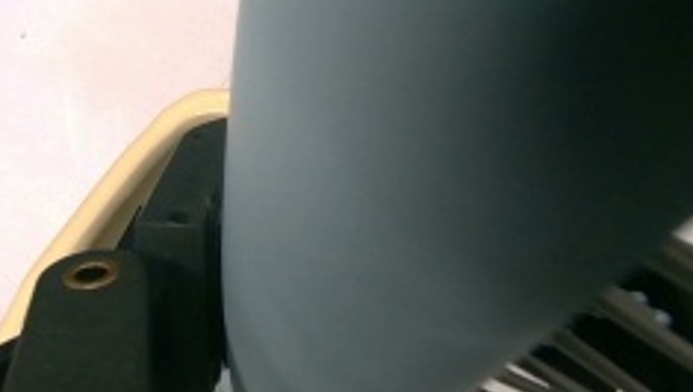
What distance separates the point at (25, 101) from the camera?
28.5 cm
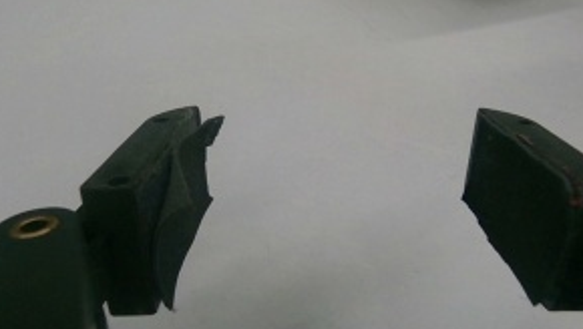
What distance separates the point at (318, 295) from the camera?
14.0 cm
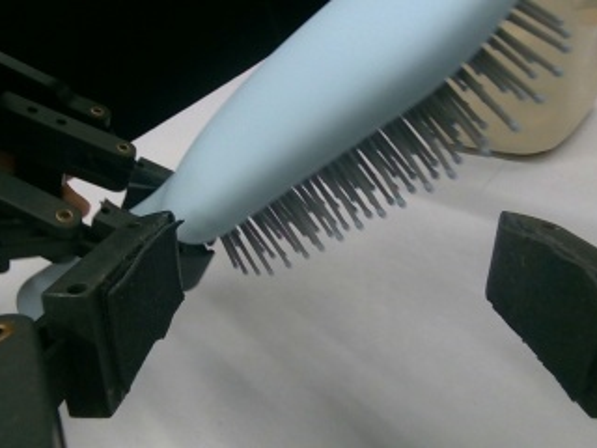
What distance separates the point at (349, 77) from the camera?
8.7 cm
